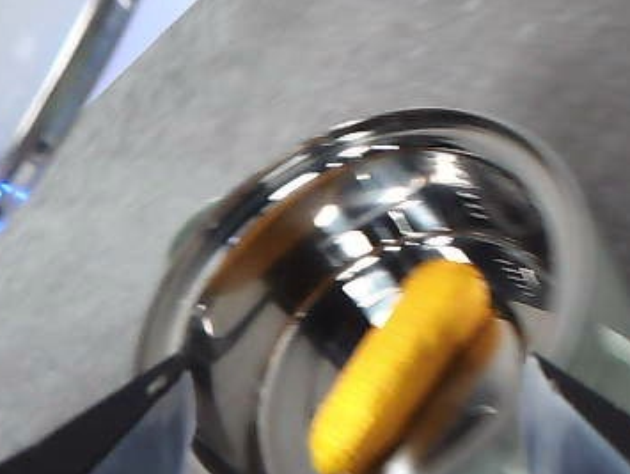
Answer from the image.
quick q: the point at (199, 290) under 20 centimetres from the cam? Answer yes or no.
no

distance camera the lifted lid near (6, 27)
26.0 centimetres

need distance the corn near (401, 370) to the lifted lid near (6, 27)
23.5 centimetres

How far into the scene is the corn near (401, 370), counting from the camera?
39.3 centimetres

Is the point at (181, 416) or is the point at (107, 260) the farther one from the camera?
the point at (107, 260)

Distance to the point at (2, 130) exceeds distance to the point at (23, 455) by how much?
15.6 centimetres

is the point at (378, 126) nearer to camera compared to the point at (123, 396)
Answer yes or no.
no

